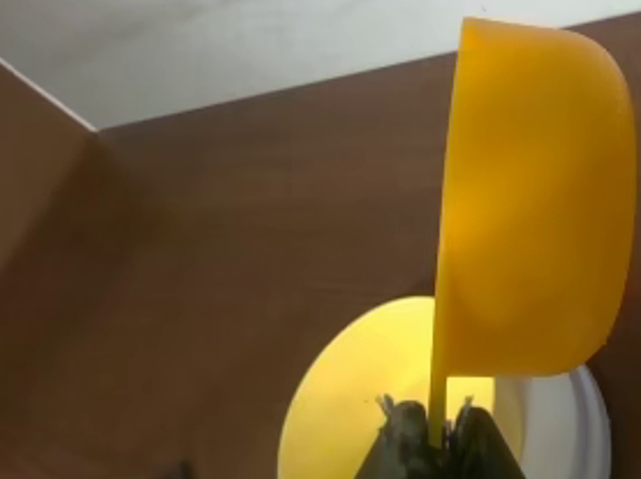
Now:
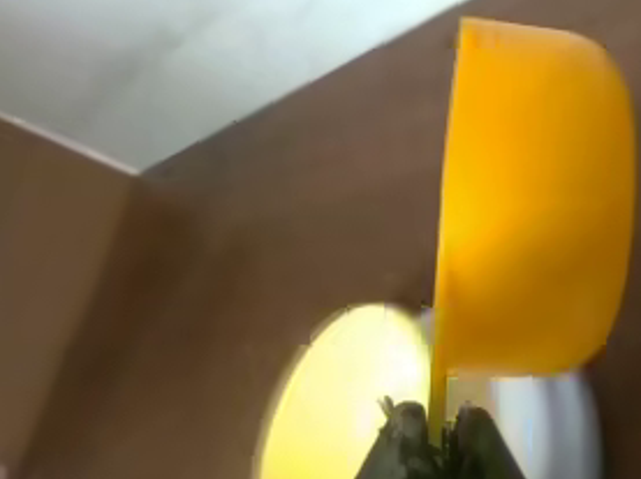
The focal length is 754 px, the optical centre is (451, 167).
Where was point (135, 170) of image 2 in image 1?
[95, 127]
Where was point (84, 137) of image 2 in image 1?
[51, 83]
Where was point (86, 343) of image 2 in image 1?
[10, 292]
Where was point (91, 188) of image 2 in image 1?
[43, 136]
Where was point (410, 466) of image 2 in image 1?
on the gripper
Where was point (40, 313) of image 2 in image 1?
out of view
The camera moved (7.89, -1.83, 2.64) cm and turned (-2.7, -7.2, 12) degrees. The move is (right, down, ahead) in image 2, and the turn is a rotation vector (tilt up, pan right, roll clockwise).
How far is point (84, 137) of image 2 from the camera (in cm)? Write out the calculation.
Same point in image 1: (51, 83)
Lens distortion: small
Corrected for the turn = (51, 83) rotated by (2.7, 7.2, -12) degrees = (152, 124)
Shift in x = 152 − 84 = 68 px
Pixels from centre = 152 − 451 = -299 px
Depth = (focal length × move right − pixels from centre × move ahead) / shift = (754 × 7.89 − (-299) × 2.64) / 68 = (5949.06 − (-789.36)) / 68 = 6738.42 / 68 = 99.1 cm
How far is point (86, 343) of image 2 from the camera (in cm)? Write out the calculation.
Same point in image 1: (10, 292)
Lens distortion: small
Corrected for the turn = (10, 292) rotated by (2.7, 7.2, -12) degrees = (160, 323)
Shift in x = 160 − 86 = 74 px
Pixels from centre = 160 − 451 = -291 px
Depth = (focal length × move right − pixels from centre × move ahead) / shift = (754 × 7.89 − (-291) × 2.64) / 74 = (5949.06 − (-768.24)) / 74 = 6717.3 / 74 = 90.8 cm
